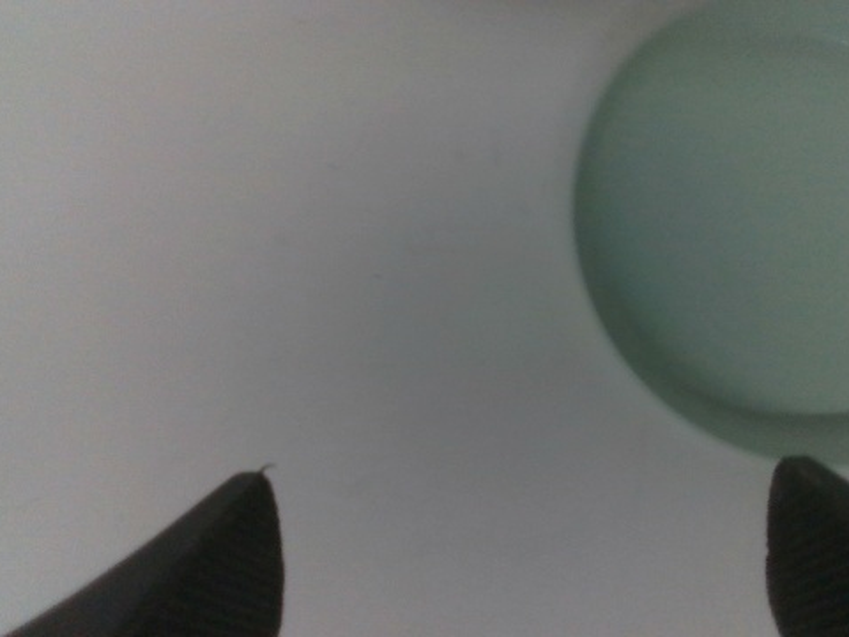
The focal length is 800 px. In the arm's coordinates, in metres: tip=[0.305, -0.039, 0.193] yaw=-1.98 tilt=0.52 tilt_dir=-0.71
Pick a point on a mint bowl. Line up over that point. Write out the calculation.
Mint bowl: pixel (807, 223)
Spot straight below the gripper: (435, 469)
Error right in the picture ≈ 0.142 m
Error up in the picture ≈ 0.088 m
Picture right, in the arm's axes = (cos(yaw), sin(yaw)) = (cos(-1.98), sin(-1.98)) = (-0.398, -0.917)
Picture up, in the arm's axes = (-sin(yaw), cos(yaw)) = (0.917, -0.398)
Move = error right × picture right + error up × picture up = 0.142 × (-0.398, -0.917) + 0.088 × (0.917, -0.398) = (0.024, -0.165) m
Target = tip + move = (0.305, -0.039) + (0.024, -0.165) = (0.329, -0.204) m
Length of the move = √(0.024² + (-0.165)²) = 0.167 m
Lined up before moving (within 0.02 m)? 0.167 ≥ 0.02, so no
